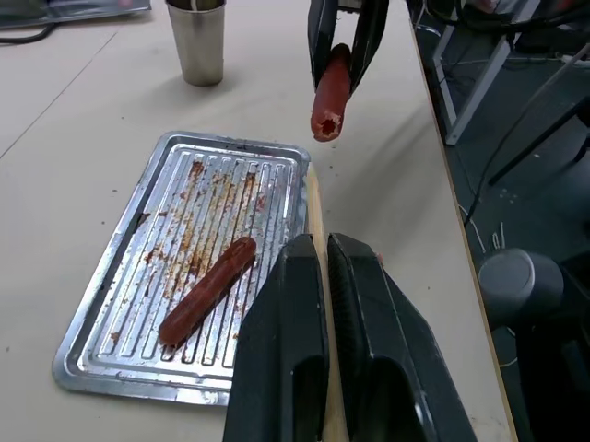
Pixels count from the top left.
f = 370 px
**Question:** What's the camera's distance to point <166, 186> (centimeters)?
**Answer:** 30.6 centimetres.

**Question:** What's the camera depth reading for point <414, 68> (centimeters)?
**Answer:** 46.6 centimetres.

**Question:** What's the z-distance of point <560, 308> from the camera (centimeters)?
**Answer:** 38.1 centimetres.

**Question:** So how far away from us is point <265, 304> in this picture (centimeters)?
**Answer:** 6.9 centimetres.

